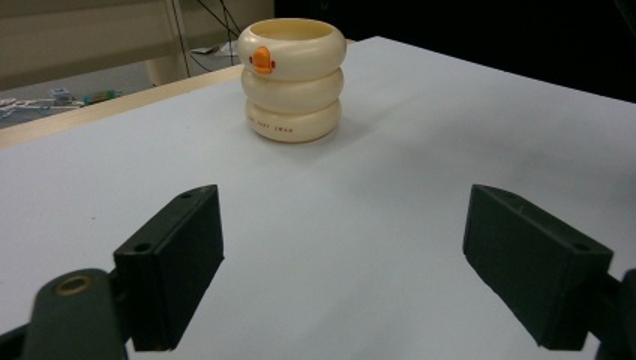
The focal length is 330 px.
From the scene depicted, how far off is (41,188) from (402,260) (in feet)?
0.976

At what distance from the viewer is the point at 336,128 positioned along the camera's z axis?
36.2cm

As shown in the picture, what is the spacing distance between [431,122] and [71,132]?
39.3cm

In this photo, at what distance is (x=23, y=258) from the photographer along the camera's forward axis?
0.215 meters

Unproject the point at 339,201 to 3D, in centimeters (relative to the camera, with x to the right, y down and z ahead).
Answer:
(1.8, 1.8, 26.9)

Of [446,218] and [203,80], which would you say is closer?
[446,218]

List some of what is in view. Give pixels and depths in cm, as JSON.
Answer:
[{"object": "holder", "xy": [291, 78], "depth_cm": 28.4}]

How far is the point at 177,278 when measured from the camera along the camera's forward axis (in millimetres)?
72

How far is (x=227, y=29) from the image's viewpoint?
1553mm

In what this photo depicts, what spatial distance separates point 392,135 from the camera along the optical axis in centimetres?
35.3

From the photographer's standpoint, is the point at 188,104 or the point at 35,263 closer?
the point at 35,263

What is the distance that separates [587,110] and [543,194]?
0.706 ft

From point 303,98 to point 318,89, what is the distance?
0.017 m

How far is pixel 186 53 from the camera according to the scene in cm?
155.3

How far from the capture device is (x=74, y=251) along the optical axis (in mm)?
221

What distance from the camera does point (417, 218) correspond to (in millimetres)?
257

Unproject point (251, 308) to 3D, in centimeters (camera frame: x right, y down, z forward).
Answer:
(-4.0, 7.6, 19.3)

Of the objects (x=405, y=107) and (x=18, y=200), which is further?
(x=405, y=107)
